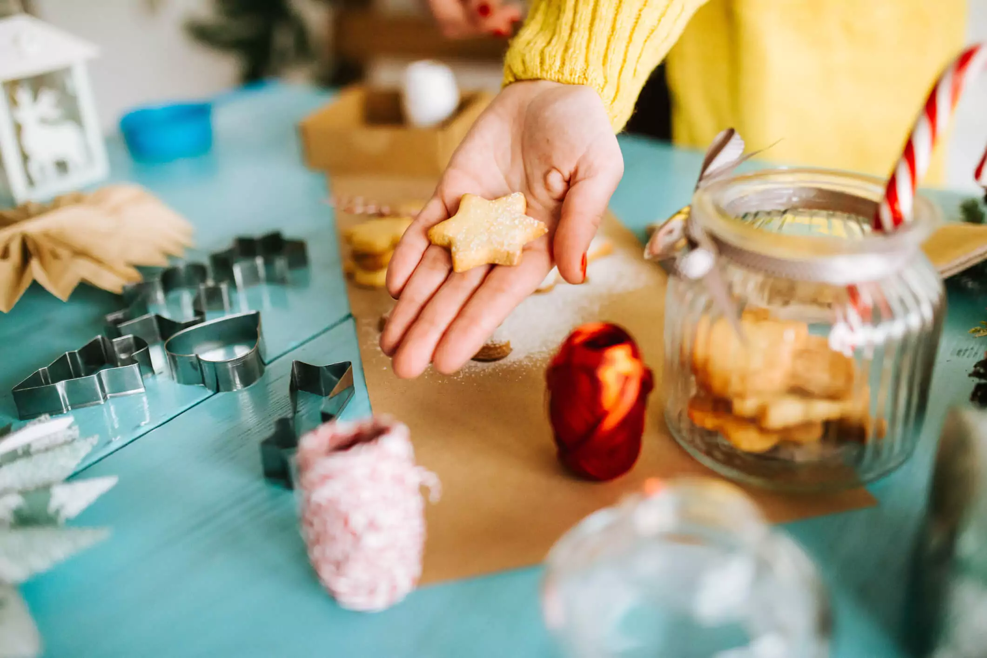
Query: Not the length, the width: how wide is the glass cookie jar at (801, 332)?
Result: 0.150 m
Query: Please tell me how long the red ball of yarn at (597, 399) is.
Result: 0.072 m
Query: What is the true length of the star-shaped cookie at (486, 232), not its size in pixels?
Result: 0.067 m
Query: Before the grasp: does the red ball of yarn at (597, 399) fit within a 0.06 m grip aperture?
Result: Yes
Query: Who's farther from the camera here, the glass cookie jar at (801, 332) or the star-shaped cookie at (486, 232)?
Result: The star-shaped cookie
